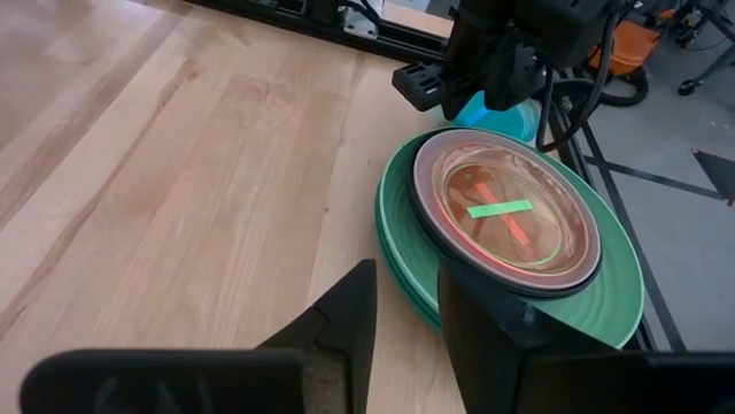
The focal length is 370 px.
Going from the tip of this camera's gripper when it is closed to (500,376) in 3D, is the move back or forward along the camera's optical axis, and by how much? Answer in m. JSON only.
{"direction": "back", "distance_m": 0.043}

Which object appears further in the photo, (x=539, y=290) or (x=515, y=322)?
(x=539, y=290)

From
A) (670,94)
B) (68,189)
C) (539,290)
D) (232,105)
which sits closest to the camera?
(539,290)

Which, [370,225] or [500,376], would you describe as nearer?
[500,376]

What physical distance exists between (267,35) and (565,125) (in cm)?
44.5

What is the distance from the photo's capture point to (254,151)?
1.261 feet

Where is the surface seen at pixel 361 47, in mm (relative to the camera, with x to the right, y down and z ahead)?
(-12, -240, 549)

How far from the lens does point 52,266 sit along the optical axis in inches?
10.66

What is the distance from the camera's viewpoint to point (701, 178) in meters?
2.174

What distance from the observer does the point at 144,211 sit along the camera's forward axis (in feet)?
1.030

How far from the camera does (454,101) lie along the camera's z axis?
0.435 m

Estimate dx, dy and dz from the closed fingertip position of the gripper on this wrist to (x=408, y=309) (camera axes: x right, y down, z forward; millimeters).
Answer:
(23, 68, 210)

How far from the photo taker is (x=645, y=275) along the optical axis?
1605 mm

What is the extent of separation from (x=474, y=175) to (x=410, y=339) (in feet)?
0.545

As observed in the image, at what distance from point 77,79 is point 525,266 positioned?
0.479 metres

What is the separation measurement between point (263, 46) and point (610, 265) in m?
0.484

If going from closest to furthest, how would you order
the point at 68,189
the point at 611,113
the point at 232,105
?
the point at 68,189, the point at 232,105, the point at 611,113

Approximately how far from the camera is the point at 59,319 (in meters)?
0.252

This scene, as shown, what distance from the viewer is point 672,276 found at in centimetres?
163.9

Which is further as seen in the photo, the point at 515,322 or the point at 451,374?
the point at 451,374

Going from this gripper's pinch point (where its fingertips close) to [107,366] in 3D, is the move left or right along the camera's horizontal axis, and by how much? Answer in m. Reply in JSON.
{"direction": "left", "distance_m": 0.035}

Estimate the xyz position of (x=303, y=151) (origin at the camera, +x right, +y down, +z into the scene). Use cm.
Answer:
(-7.1, -6.3, 40.1)

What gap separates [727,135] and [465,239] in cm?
340.7

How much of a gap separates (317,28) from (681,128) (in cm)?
298.0

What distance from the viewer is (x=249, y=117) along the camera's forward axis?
412 millimetres

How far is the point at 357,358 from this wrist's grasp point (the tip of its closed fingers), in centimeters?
4.5

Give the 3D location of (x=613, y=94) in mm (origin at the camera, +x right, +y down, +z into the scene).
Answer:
(1699, -794, 2548)
